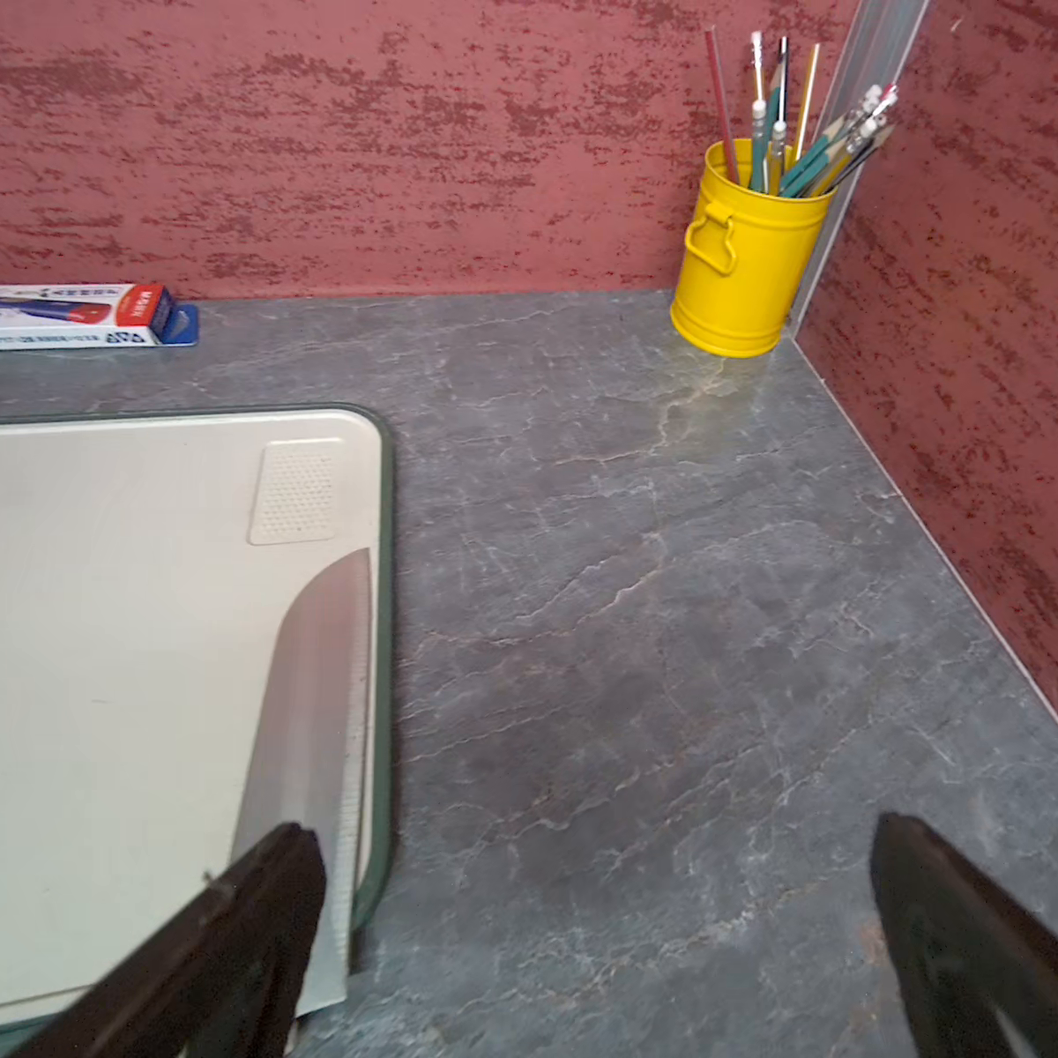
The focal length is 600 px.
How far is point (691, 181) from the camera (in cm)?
49.0
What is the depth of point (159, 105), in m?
0.38
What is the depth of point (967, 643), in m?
0.33
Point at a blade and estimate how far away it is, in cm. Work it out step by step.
Position in the image: (309, 747)
Opposite edges: (248, 773), (361, 782)
Span in pixels = √((361 − 248)² + (782 − 773)²) = 113 px
Real span ≈ 4.6 cm
Distance = focal length × real span ÷ span in pixels = 600 × 4.6 ÷ 113 = 24.4 cm
